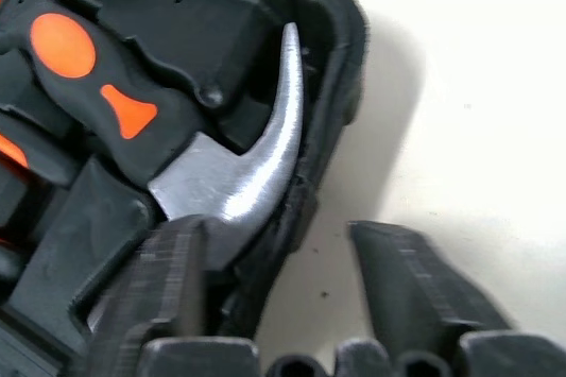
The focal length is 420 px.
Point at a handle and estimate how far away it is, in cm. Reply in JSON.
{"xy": [146, 122], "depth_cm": 12.3}
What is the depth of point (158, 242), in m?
0.092
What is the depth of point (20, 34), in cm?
14.6
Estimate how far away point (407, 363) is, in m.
0.060
